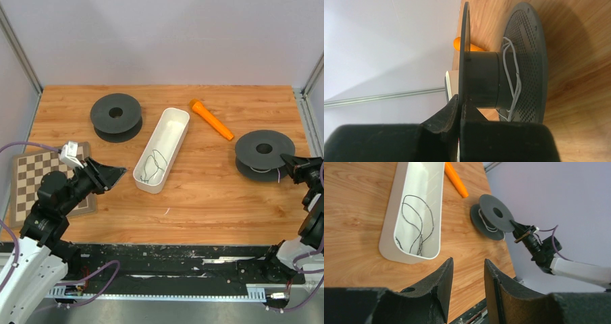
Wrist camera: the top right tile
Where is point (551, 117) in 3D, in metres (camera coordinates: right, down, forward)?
(0.110, 0.047, 0.184)

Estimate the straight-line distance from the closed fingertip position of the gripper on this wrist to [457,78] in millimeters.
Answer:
352

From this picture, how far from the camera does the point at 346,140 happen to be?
0.032m

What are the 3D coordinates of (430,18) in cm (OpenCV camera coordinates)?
(-14.2, -24.4, 57.2)

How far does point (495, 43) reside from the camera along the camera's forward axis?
0.308m

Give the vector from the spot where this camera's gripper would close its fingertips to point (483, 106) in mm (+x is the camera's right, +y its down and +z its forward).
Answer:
(29, 16, 38)

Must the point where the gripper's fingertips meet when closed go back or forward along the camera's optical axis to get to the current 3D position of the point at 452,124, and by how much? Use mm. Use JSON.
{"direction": "back", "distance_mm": 72}

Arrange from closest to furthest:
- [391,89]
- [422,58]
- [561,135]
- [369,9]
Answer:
[561,135], [369,9], [422,58], [391,89]

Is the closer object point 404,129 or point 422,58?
point 404,129

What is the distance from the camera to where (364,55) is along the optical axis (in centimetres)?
67.6

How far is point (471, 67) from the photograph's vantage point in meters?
0.176

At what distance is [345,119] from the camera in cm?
98.2

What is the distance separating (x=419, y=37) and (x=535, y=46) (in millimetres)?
602

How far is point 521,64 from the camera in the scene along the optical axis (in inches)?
6.50

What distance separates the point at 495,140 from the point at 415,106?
1.149 meters

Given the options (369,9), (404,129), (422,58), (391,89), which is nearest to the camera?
(404,129)

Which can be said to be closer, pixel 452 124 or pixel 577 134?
pixel 452 124

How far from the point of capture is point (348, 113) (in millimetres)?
1003

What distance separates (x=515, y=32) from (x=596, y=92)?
10.6 centimetres

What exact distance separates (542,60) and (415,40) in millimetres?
634

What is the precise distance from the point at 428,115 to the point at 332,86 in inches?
23.68

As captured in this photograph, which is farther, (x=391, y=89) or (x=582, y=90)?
(x=391, y=89)

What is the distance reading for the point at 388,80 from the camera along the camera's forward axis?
91.3 cm

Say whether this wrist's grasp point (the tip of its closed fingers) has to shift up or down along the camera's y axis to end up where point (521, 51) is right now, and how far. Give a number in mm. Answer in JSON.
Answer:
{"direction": "up", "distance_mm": 50}

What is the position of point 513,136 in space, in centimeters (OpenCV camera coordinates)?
(1.0, 1.2, 3.2)

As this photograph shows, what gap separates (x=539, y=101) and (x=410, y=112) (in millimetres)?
1078

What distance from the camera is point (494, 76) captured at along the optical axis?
0.576 feet
